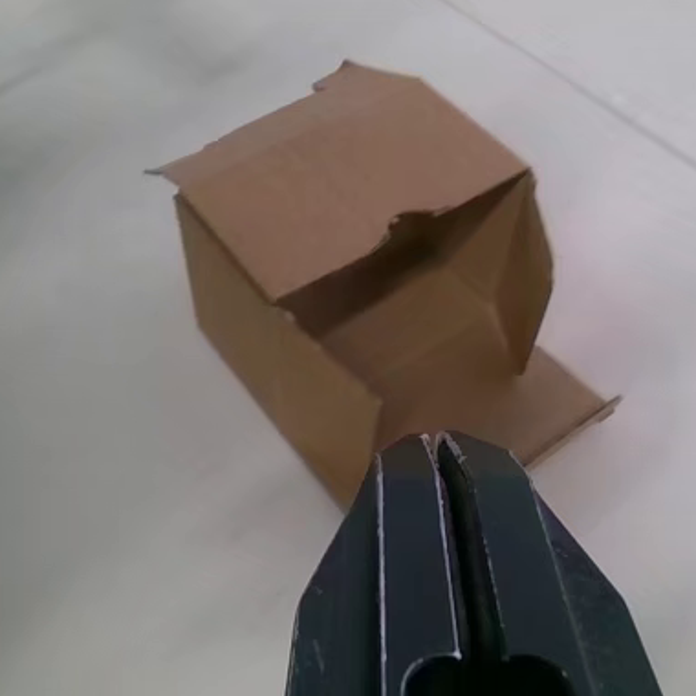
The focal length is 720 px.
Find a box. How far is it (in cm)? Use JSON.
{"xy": [367, 248], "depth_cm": 21.2}
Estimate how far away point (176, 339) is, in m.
0.270
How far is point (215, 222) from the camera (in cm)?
21.8
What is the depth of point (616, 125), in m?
0.337
